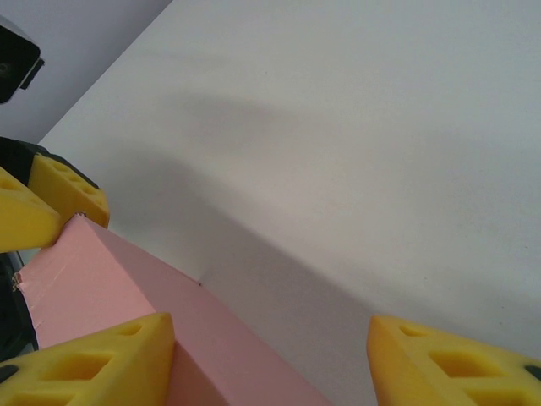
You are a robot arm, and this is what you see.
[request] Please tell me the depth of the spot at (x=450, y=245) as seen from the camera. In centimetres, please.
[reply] 16.9 cm or so.
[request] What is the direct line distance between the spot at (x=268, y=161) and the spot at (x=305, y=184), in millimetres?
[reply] I get 45 mm.
